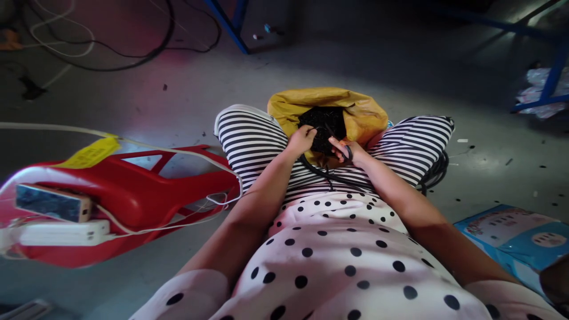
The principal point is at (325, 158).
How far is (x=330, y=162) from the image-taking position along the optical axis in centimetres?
63.0

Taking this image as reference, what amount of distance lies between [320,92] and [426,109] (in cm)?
74.8

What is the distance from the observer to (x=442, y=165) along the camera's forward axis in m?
0.897

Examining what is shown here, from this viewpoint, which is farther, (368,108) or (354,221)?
(368,108)

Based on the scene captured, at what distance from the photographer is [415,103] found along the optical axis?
2.822 ft

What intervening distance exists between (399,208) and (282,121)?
1.743ft

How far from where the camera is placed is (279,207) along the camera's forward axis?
1.012 ft

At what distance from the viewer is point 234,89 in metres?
0.777

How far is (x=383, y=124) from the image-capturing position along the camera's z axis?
56.3 cm

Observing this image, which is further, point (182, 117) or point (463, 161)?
point (463, 161)

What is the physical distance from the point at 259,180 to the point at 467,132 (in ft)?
4.223

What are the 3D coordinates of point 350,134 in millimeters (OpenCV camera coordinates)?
(110, -140, 615)

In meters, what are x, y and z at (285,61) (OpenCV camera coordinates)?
(-0.215, -0.690, 0.762)

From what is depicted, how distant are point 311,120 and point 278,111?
189 millimetres

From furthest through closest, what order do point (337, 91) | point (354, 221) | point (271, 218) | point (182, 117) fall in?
point (182, 117)
point (337, 91)
point (271, 218)
point (354, 221)

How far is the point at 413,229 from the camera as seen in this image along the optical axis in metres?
0.283

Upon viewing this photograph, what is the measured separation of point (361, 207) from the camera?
0.862 feet

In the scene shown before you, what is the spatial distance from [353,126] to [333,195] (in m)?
0.444

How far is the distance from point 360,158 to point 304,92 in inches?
16.17

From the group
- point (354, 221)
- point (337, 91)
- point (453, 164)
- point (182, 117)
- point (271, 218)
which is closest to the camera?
point (354, 221)

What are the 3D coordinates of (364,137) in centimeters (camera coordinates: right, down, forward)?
(16.2, -11.4, 57.4)

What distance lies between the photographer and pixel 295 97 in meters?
0.548
